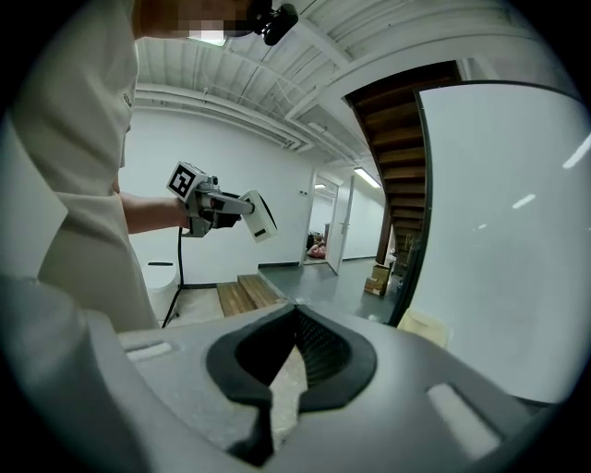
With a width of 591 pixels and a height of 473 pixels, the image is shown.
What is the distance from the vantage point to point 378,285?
73.68 inches

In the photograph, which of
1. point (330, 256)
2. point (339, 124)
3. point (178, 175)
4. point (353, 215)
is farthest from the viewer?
point (353, 215)

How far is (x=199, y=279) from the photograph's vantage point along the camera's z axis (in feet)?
5.90

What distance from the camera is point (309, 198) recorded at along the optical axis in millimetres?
2848

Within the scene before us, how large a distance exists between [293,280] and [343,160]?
2.57m

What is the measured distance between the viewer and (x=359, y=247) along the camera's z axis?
4031 millimetres

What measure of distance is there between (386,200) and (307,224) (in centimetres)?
158.5

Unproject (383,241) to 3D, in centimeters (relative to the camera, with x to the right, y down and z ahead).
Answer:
(167.8, 11.1, 242.2)

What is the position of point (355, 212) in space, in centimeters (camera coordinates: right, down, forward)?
(163.7, -66.3, 368.4)

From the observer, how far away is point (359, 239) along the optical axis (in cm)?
397.6

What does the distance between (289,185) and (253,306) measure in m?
2.08

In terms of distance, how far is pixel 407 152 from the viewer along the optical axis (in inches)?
53.56

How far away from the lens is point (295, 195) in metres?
2.62

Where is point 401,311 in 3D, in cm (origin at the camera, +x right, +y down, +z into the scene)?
(30.9, 22.4, 32.3)

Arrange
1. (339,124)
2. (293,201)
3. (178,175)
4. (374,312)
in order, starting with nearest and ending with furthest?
(178,175) → (374,312) → (339,124) → (293,201)

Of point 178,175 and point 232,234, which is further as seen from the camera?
point 232,234

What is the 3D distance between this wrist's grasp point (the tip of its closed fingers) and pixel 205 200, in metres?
0.27

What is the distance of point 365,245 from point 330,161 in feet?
9.13

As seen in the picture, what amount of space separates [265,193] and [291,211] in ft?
1.99

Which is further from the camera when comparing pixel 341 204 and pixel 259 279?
pixel 341 204

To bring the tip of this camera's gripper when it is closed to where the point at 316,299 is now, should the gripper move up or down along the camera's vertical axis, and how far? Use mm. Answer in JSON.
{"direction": "down", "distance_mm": 740}

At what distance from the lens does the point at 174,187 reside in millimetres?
226

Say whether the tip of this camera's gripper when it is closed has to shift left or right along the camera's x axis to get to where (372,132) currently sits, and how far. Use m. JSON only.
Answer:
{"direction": "right", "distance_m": 1.029}

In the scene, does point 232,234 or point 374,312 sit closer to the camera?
point 374,312

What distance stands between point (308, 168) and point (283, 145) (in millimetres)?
747

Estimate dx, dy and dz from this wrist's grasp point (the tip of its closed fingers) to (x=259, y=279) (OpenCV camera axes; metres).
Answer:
(-0.596, 0.655, 2.057)

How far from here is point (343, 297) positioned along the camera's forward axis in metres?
1.73
